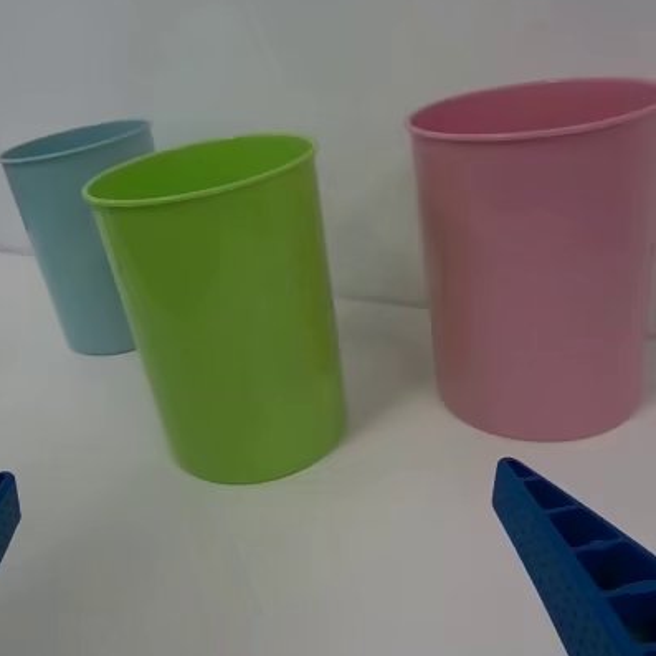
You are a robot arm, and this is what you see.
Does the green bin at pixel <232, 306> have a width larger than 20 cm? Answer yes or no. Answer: no
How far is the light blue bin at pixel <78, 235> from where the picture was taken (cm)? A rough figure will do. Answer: Looking through the camera, the light blue bin at pixel <78, 235> is about 62 cm away.
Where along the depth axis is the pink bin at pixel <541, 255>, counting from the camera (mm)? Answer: The camera sees the pink bin at pixel <541, 255> at a depth of 371 mm.
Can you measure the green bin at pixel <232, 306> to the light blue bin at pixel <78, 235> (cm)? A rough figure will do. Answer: The estimated distance from the light blue bin at pixel <78, 235> to the green bin at pixel <232, 306> is 28 cm.
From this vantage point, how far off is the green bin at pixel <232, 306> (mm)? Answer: The depth of the green bin at pixel <232, 306> is 404 mm.
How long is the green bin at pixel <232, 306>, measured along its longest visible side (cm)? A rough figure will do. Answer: The actual length of the green bin at pixel <232, 306> is close to 27 cm.
